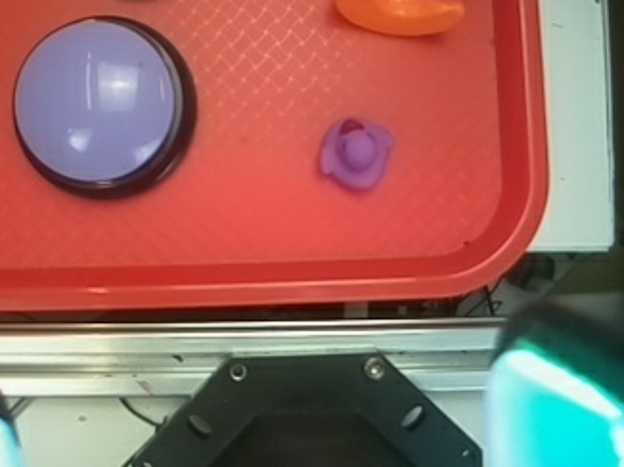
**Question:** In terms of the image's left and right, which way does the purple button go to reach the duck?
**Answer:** right

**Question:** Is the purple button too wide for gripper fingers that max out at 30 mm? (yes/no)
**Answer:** yes

